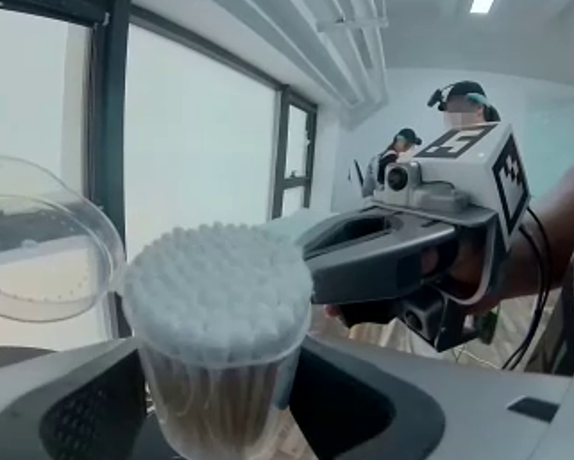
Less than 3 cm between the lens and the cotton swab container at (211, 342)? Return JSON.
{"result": false}
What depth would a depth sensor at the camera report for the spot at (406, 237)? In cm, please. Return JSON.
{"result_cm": 15.7}
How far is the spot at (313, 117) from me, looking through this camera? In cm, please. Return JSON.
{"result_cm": 300.5}
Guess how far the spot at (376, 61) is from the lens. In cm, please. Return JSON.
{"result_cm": 208.9}
